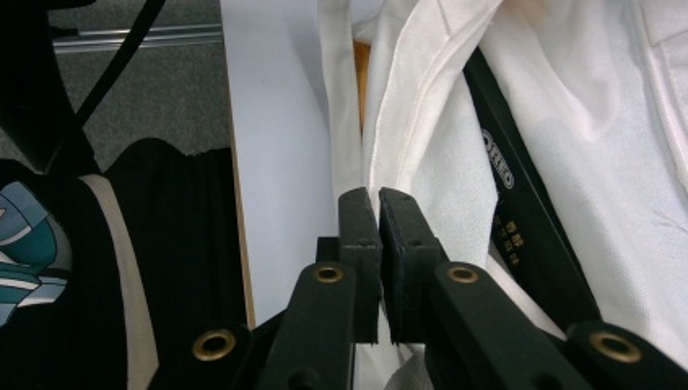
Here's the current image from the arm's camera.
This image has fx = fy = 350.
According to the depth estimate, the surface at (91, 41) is 114.4 cm from the camera.
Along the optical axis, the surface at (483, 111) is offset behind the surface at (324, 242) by 12.5 cm.
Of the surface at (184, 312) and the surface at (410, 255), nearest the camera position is the surface at (410, 255).
